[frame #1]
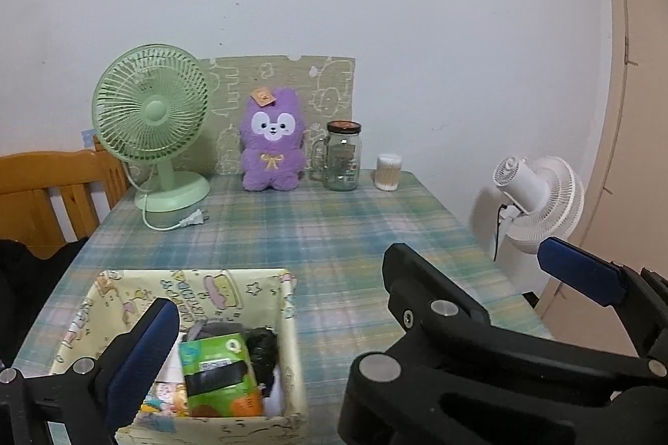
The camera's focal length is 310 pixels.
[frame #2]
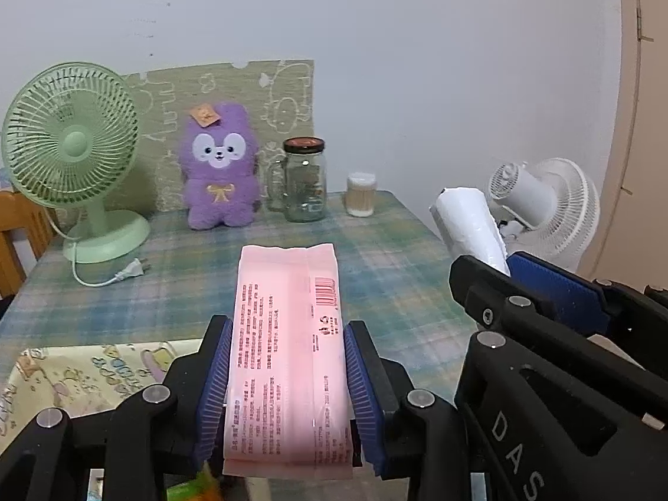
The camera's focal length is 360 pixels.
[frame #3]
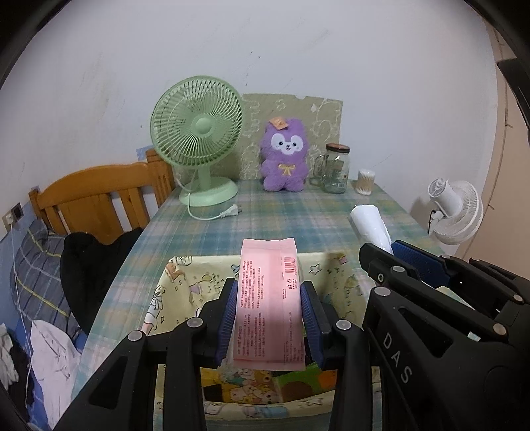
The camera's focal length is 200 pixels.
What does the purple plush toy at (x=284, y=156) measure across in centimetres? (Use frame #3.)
around 13.8 cm
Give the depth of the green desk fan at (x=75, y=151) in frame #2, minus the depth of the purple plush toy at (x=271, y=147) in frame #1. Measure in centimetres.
-19.5 cm
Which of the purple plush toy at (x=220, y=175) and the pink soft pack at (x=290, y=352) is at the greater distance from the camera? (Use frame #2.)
the purple plush toy
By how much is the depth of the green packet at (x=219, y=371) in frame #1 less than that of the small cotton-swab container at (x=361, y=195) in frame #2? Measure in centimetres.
44.2 cm
